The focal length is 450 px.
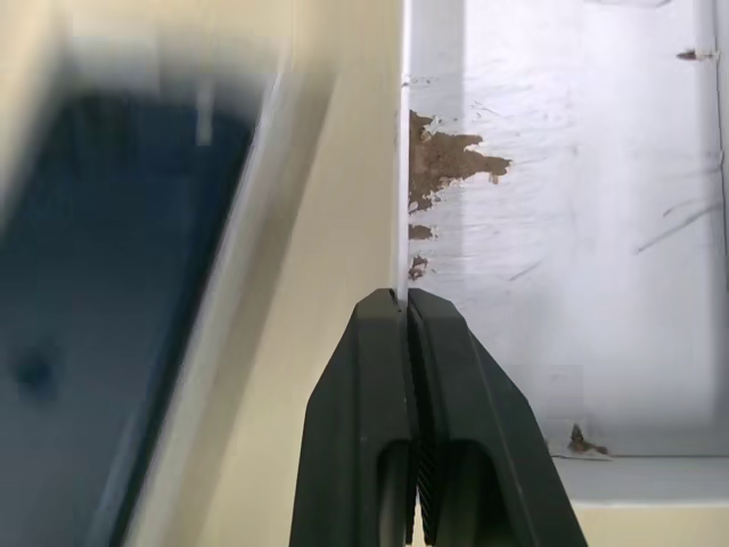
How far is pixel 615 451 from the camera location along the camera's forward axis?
0.404ft

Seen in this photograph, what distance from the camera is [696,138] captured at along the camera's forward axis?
0.137 metres

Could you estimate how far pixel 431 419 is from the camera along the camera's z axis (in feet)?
0.201

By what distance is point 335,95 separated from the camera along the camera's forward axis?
0.159 m

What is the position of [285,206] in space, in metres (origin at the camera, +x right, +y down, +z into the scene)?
(-0.025, -0.022, 0.152)

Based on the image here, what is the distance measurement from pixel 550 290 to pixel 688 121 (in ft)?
0.233

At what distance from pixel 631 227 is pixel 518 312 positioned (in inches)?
1.74

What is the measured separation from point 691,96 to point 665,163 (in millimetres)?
24

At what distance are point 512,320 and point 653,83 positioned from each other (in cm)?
8.9

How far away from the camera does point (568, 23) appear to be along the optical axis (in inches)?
5.54

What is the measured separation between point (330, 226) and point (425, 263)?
3.9 cm

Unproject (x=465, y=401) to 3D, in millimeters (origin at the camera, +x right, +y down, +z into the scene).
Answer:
(15, 18, 62)

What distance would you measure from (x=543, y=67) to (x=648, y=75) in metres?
0.034

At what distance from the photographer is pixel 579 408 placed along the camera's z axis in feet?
0.408

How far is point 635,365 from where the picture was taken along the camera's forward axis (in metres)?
0.126

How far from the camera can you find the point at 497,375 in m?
0.067

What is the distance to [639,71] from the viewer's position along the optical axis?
0.140m

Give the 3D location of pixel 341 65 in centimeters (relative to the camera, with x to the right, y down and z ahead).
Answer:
(-0.6, -7.4, 16.1)
